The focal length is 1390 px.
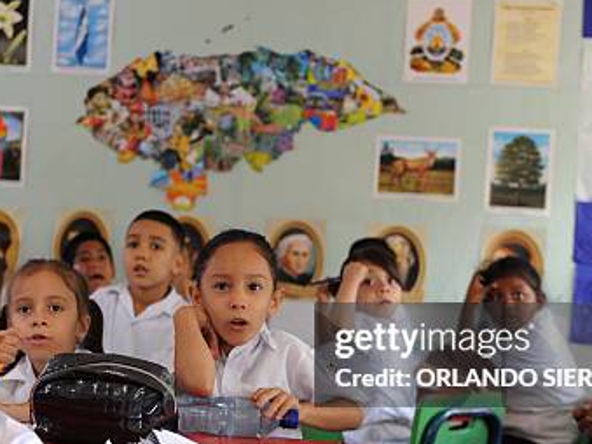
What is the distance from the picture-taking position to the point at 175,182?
17.4 feet

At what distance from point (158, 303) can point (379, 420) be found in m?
1.00

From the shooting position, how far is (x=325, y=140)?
5.23m

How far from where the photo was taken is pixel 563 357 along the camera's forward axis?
319cm

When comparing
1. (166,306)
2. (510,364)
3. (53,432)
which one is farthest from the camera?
(166,306)

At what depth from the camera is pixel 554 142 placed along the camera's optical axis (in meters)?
5.16

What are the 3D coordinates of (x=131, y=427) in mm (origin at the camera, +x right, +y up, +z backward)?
(-229, -287, -1934)

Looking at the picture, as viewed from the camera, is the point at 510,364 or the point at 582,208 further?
the point at 582,208

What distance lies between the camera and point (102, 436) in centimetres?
194

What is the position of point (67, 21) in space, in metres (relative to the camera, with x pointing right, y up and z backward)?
(-0.88, 0.77, -5.36)

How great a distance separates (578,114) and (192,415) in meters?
3.17

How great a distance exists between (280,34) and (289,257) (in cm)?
84

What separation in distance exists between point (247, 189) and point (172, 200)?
0.29 metres

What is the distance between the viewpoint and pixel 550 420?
3754 mm

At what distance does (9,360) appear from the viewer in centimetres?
288

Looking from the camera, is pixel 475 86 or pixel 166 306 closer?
pixel 166 306

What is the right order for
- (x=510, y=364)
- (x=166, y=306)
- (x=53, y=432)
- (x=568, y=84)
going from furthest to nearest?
(x=568, y=84) > (x=166, y=306) > (x=510, y=364) > (x=53, y=432)

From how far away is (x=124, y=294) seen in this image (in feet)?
14.7

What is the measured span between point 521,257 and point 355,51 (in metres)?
0.98

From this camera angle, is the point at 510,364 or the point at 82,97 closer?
the point at 510,364

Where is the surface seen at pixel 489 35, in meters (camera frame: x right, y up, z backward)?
(0.71, 0.69, -5.20)

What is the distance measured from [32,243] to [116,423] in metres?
3.52

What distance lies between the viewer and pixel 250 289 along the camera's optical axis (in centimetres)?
288
